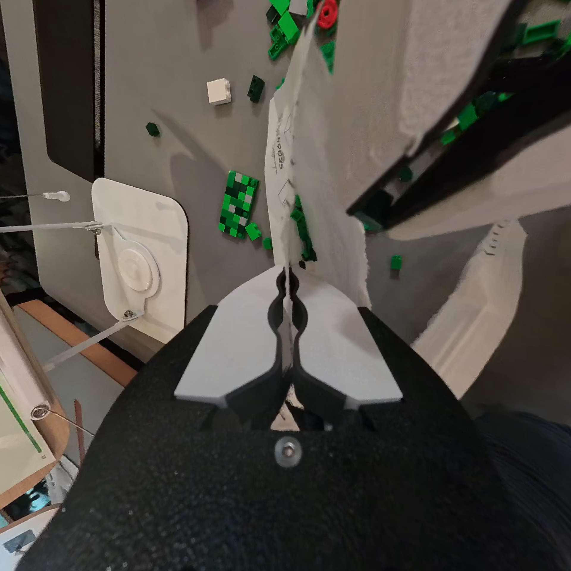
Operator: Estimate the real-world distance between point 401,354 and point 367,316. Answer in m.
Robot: 0.019
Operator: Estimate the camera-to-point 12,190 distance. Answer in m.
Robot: 1.588
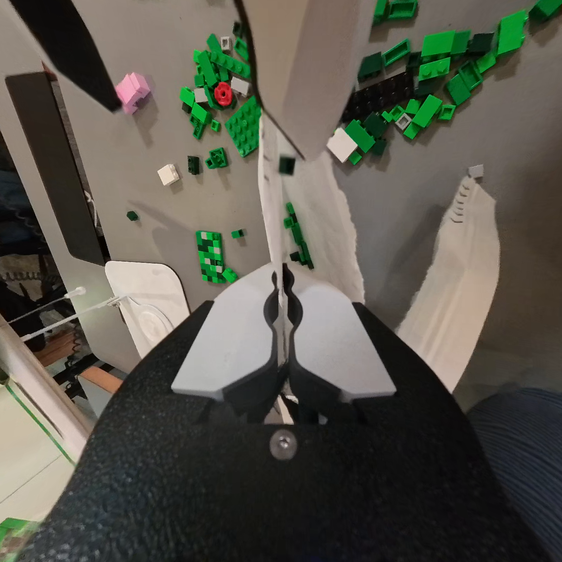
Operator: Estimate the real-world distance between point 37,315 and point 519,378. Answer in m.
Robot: 2.383
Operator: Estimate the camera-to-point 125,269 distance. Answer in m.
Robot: 0.372
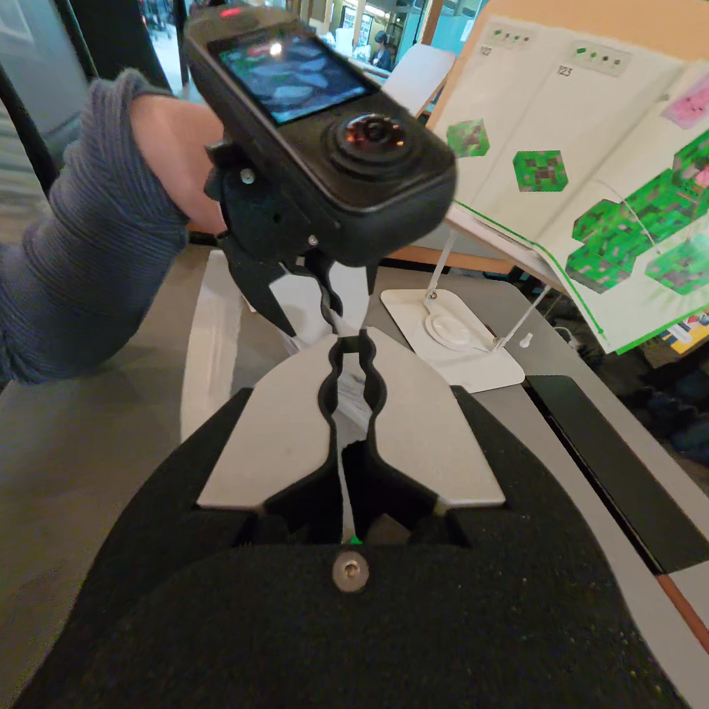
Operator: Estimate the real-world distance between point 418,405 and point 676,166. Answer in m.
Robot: 0.347
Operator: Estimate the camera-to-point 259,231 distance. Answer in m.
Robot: 0.148
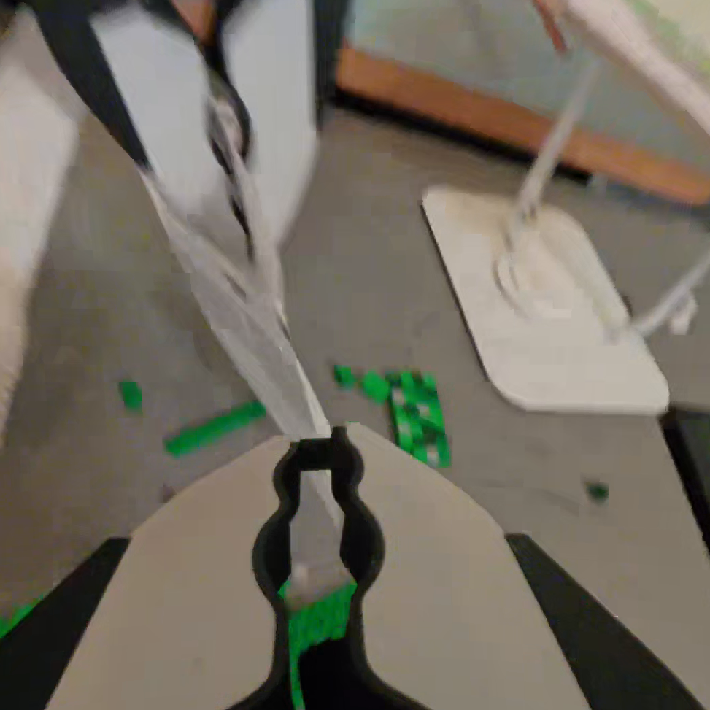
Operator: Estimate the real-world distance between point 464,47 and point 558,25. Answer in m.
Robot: 0.207
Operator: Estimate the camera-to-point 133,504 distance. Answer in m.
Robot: 0.272
